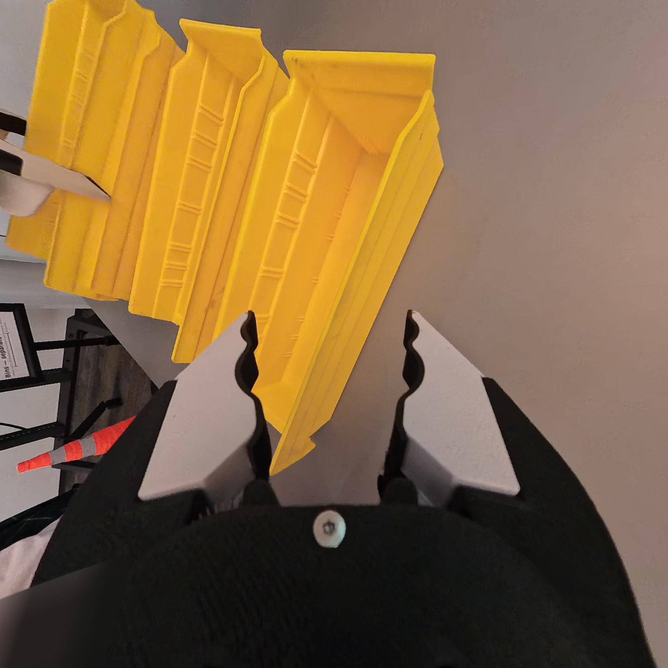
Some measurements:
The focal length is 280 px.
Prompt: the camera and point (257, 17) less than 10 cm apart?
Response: No.

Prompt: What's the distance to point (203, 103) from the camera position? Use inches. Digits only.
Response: 11

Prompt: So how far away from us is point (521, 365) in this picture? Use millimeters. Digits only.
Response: 211

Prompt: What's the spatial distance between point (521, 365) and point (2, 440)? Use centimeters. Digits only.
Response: 229

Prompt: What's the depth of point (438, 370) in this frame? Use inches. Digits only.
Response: 4

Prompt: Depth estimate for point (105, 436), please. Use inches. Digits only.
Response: 63

